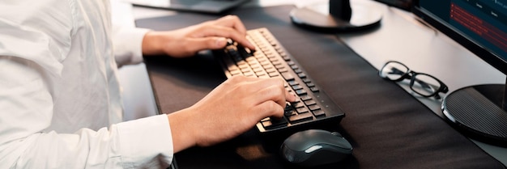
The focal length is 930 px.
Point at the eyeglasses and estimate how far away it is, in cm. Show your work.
Location: (415, 78)
Opposite edges: (382, 67), (446, 92)
Size in pixels = √((446 - 382)² + (92 - 67)²) = 69 px
True size ≈ 12.2 cm
Depth = focal length · true size / size in pixels = 930 · 12.2 / 69 = 164.4 cm
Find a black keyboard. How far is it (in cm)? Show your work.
Location: (286, 69)
Opposite edges: (231, 41), (326, 124)
Size in pixels = √((326 - 231)² + (124 - 41)²) = 126 px
True size ≈ 22.5 cm
Depth = focal length · true size / size in pixels = 930 · 22.5 / 126 = 166.1 cm
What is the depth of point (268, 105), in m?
1.468
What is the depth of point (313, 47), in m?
1.845
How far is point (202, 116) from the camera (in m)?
1.484
